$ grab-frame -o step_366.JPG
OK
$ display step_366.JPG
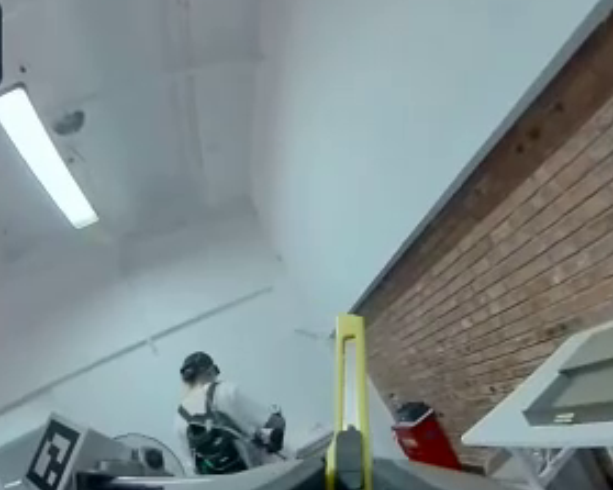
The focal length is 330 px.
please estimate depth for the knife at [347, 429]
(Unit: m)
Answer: 0.11 m
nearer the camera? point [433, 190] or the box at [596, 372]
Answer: the box at [596, 372]
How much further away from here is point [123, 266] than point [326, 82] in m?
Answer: 1.40 m
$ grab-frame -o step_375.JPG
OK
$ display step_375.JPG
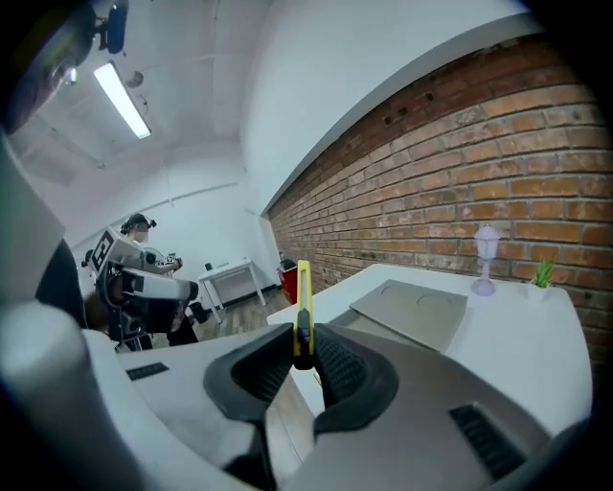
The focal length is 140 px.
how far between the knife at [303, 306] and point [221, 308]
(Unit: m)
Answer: 2.76 m
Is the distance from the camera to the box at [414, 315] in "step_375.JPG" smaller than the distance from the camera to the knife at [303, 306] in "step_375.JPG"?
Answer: nope
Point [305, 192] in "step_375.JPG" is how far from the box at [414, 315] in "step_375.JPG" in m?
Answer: 1.12 m
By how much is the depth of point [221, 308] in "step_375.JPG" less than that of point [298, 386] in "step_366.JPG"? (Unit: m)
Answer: 0.48 m
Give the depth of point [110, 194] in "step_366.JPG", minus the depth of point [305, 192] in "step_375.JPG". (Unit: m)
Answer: 1.44 m
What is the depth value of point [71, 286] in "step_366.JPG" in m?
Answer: 2.80 m
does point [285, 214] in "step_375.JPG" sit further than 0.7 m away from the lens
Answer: yep
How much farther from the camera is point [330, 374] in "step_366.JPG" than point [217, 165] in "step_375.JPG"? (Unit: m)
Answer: 0.66 m
